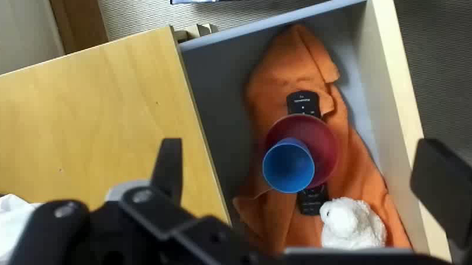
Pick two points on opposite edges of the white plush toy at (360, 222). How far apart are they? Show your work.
Real size ≈ 10.4 cm
Edges: (322, 224), (382, 222)
Size in pixels = sqrt((382 - 322)^2 + (224 - 222)^2) = 60 px
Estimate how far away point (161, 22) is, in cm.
127.2
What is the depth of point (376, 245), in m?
0.682
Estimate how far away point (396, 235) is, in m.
0.713
